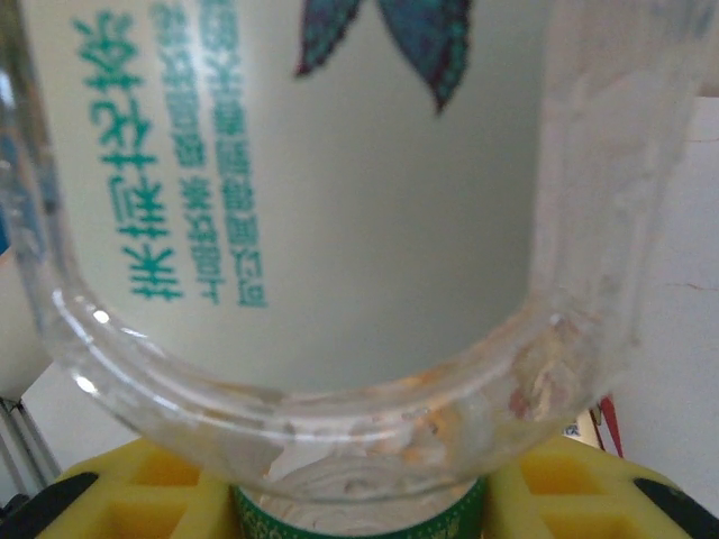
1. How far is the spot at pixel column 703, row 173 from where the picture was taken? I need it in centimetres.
40.6 cm
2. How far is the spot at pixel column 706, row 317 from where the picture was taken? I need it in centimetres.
34.0 cm
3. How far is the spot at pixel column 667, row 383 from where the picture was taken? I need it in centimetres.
32.4 cm
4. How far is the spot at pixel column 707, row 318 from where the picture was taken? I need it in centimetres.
33.9 cm
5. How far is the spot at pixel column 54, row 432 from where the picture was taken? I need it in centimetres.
54.8 cm
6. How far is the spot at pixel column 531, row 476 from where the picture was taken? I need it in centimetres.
7.1 cm
